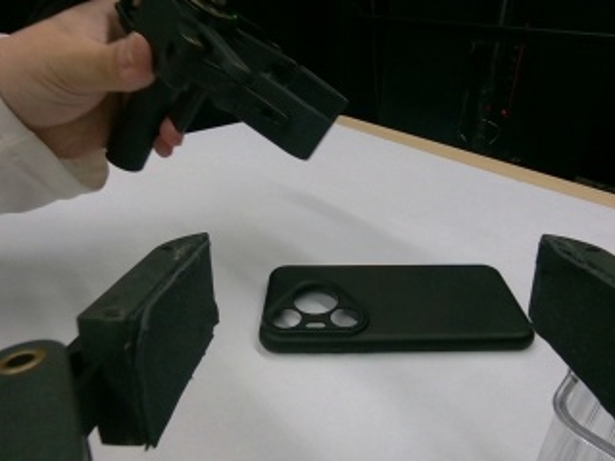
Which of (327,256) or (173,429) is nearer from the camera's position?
(173,429)

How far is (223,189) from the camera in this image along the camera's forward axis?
448mm

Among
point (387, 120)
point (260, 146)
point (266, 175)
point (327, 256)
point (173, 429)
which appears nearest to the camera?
point (173, 429)

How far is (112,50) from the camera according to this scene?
0.195m

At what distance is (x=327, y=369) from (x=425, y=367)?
0.055 m

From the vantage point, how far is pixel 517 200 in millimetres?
407

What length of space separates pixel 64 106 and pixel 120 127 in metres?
0.035

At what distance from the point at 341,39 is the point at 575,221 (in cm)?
129.8

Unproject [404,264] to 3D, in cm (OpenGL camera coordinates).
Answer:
(7.6, -2.6, -32.0)

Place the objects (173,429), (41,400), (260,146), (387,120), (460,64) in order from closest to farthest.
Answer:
(41,400), (173,429), (260,146), (460,64), (387,120)

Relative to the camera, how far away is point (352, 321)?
0.836 ft

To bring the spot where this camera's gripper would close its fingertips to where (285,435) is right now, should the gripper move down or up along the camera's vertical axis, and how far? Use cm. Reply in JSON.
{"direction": "down", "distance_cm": 9.2}

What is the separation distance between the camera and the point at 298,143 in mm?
192

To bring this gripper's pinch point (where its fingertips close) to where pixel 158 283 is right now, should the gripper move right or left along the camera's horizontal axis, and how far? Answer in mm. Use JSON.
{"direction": "left", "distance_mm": 42}

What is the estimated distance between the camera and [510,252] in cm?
32.8

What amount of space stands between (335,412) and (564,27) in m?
1.810

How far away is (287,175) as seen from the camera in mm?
474

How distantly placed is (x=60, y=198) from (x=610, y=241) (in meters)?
0.419

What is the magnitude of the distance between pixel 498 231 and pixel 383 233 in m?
0.102

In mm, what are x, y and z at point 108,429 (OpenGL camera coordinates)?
(-32, -32, -70)

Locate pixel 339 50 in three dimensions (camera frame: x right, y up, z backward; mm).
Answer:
(117, 648, -1494)

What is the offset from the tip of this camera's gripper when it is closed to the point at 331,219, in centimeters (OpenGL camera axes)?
(0.6, 1.6, -27.3)

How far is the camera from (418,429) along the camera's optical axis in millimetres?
199

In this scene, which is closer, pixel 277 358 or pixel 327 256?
pixel 277 358

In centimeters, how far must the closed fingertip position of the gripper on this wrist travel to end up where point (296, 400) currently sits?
13.5

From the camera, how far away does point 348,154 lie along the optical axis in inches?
20.95

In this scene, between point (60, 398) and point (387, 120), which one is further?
point (387, 120)
